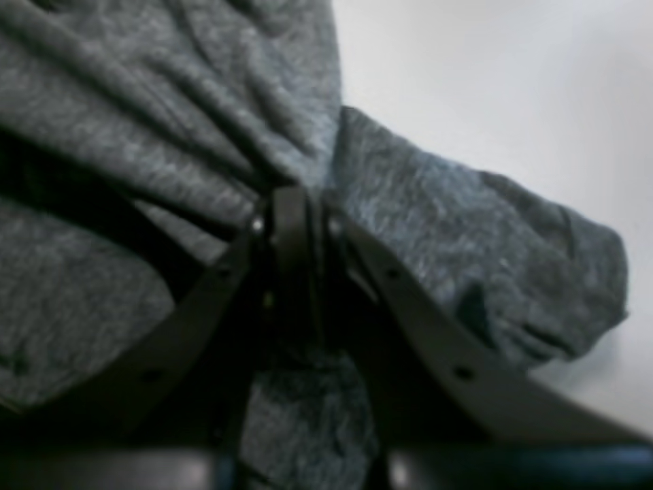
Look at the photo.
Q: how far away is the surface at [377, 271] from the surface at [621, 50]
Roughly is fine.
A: roughly 22 centimetres
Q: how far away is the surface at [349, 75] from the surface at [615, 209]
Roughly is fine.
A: roughly 14 centimetres
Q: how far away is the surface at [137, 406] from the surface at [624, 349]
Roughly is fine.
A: roughly 19 centimetres
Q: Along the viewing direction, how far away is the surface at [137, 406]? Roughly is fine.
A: roughly 5 centimetres
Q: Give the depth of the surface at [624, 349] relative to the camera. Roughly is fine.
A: roughly 16 centimetres
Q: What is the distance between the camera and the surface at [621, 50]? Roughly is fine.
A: roughly 20 centimetres
